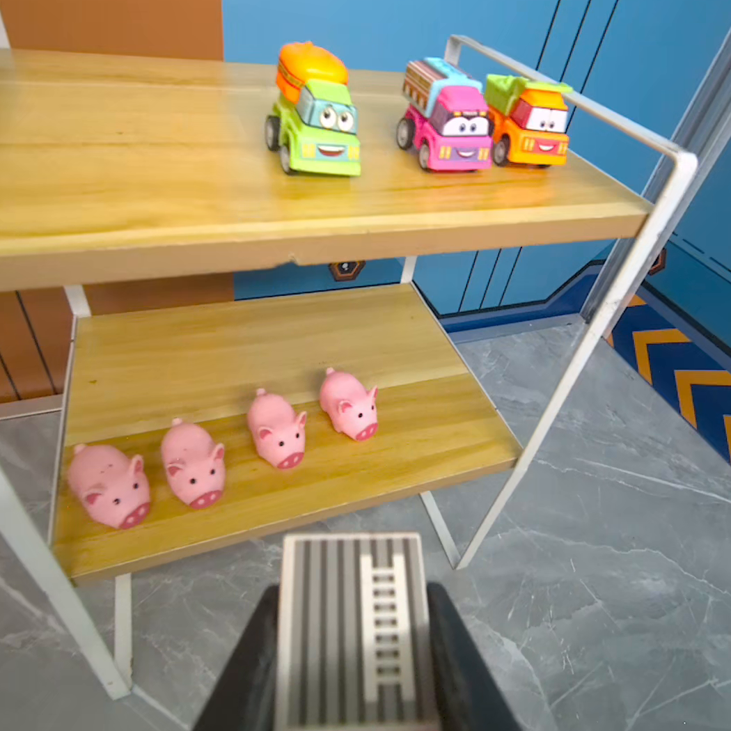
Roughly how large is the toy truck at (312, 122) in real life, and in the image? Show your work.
True size ≈ 5.0 cm
Endpoints: (312, 44), (312, 172)
Size in the image = 172 - 44 = 128 px
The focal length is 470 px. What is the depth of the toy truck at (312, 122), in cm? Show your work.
Depth = focal length × true size / size in the image = 470 × 5.0 / 128 = 18.4 cm
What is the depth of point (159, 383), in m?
0.326
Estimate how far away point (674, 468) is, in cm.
55.0
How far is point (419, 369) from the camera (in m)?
0.372
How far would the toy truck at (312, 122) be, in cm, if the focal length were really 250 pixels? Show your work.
Depth = focal length × true size / size in the image = 250 × 5.0 / 128 = 9.8 cm
